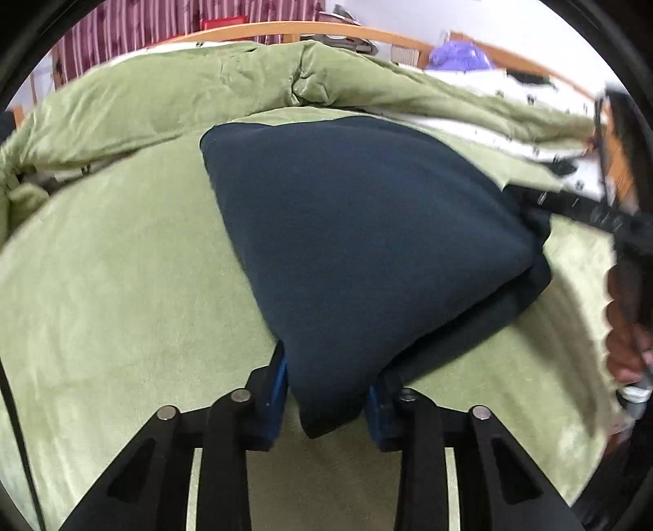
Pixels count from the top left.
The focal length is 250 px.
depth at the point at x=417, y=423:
6 centimetres.
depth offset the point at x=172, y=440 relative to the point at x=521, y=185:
-8 centimetres.
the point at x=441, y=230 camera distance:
13 centimetres.
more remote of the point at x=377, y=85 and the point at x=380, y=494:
The point at x=377, y=85.
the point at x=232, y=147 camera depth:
20 centimetres.
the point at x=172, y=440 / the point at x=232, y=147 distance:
24 centimetres.
